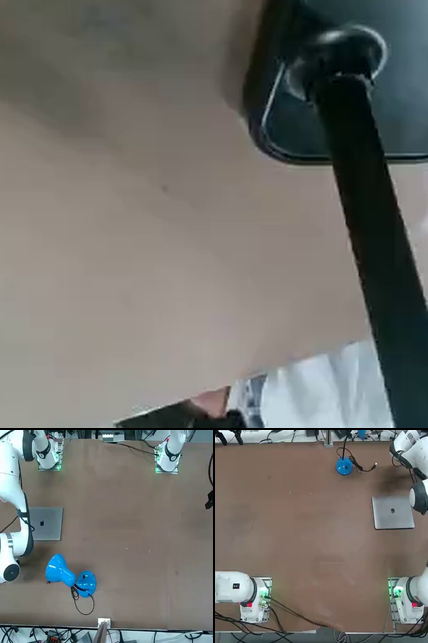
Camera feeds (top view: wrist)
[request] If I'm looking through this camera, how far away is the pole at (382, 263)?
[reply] Close to 0.192 m.
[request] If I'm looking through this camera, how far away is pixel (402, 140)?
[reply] Close to 0.283 m.
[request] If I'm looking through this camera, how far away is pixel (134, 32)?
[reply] Close to 0.229 m.
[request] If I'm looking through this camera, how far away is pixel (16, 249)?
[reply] Close to 0.344 m.
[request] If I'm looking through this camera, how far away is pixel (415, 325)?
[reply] Close to 0.180 m.
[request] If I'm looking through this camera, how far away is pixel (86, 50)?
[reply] Close to 0.232 m.
